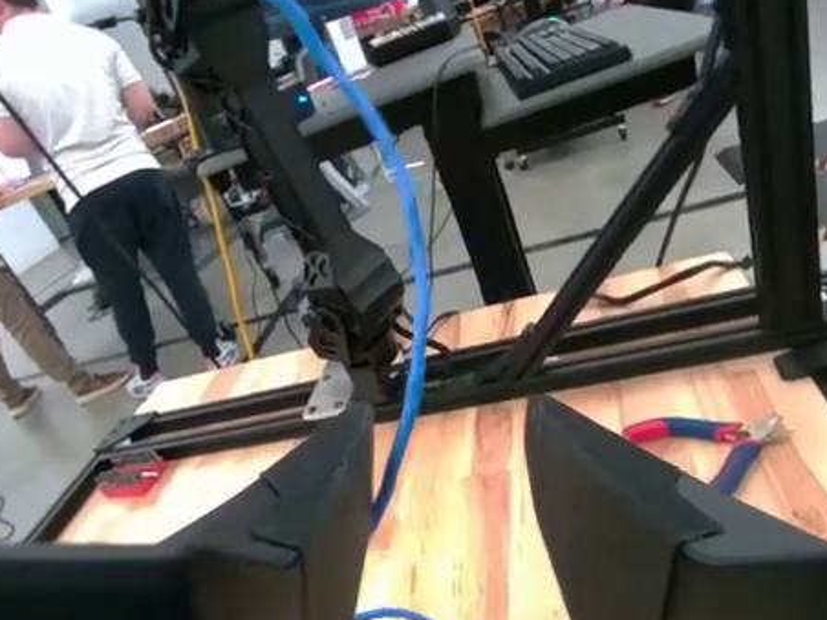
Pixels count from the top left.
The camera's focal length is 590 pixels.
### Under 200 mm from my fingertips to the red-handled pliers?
no

